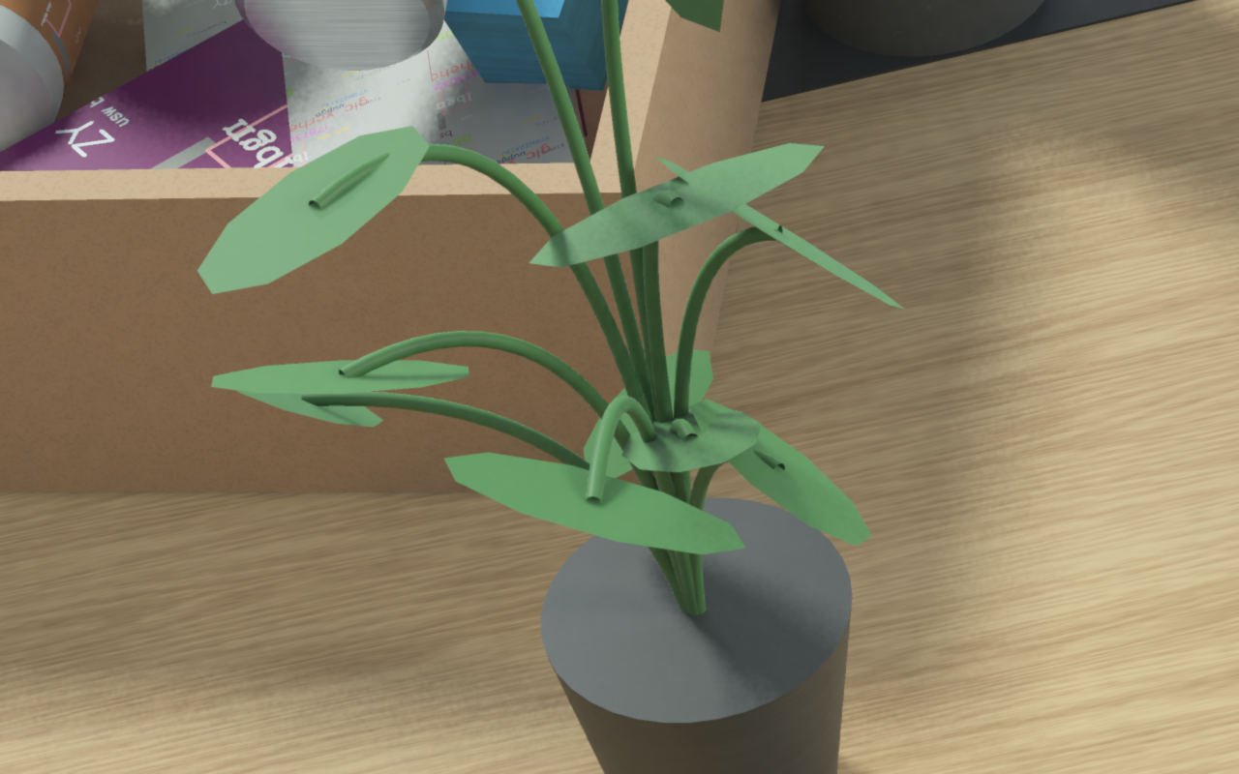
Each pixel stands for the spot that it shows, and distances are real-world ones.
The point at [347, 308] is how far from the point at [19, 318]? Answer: approx. 0.10 m
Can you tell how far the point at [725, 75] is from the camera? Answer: approx. 1.34 m
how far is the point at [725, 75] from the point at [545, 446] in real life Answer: approx. 0.28 m
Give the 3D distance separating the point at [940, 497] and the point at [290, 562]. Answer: approx. 0.20 m
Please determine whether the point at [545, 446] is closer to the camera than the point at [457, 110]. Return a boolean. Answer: true
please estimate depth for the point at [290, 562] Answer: approx. 1.28 m
